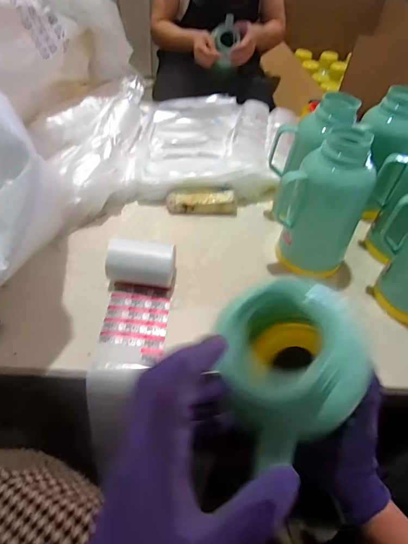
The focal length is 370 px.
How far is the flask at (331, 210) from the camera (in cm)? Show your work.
Opposite edges: (356, 124), (293, 273)
Real span ≈ 29.3 cm
Span in pixels = √((356 − 293)² + (273 − 124)²) = 162 px
Depth = focal length × real span ÷ span in pixels = 370 × 29.3 ÷ 162 = 66.9 cm
